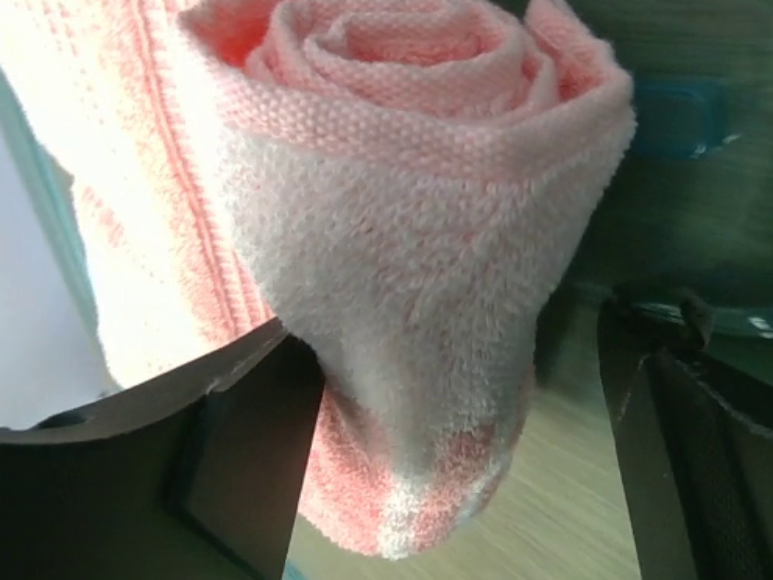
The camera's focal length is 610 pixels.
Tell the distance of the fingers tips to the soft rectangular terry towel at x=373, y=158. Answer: About 3.1 inches
